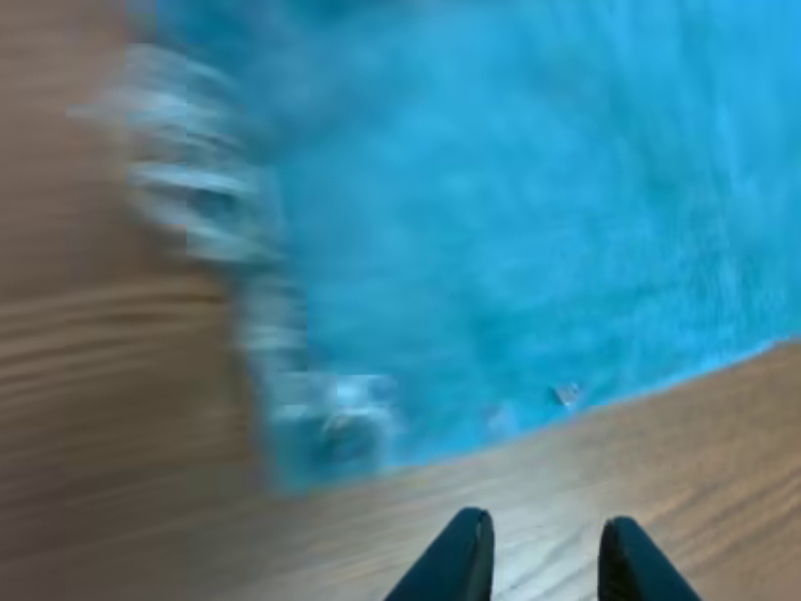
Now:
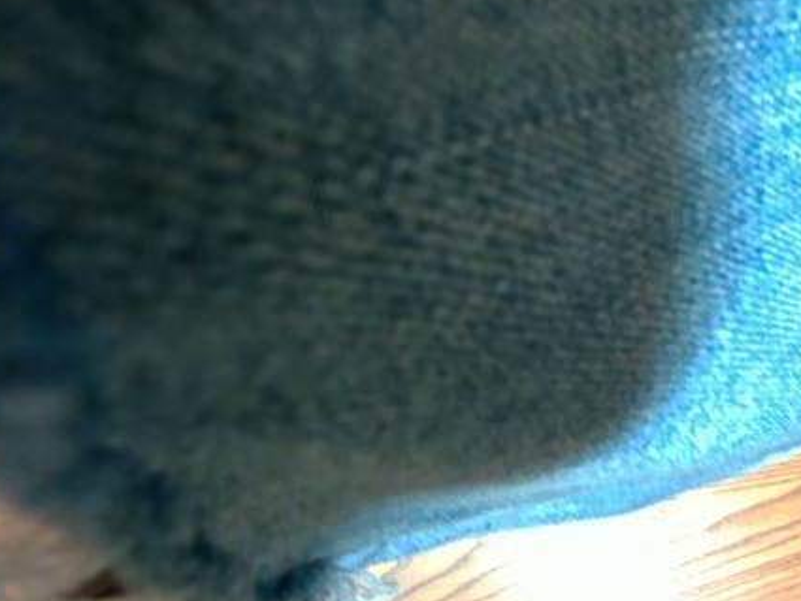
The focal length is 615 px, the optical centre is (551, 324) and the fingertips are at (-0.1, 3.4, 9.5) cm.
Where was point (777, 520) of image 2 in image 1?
[681, 531]
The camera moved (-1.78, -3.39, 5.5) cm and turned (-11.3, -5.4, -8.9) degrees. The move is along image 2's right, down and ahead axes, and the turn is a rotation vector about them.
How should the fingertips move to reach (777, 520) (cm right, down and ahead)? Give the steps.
Match in image 1: (681, 531)
Lens distortion: small
With the camera's turn undone = (681, 531) rotated by (11.3, 5.4, 8.9) degrees = (711, 427)
Disparity in y = 427 - 520 = -93 px
Pixels from centre = 427 - 324 = 103 px
Depth = (focal length * move down - pixels from centre * move ahead) / disparity = (615 * (-3.39) - 103 * 5.5) / (-93) = (-2084.85 - 566.5) / (-93) = -2651.35 / (-93) = 28.5 cm
Right of the camera ~ 10.6 cm
Down from the camera ~ 9.2 cm
Offset = (right, down, depth) - fingertips = (10.6, 9.2, 28.5) - (-0.1, 3.4, 9.5) = (10.7, 5.8, 19.0) cm
Between the fingers? no
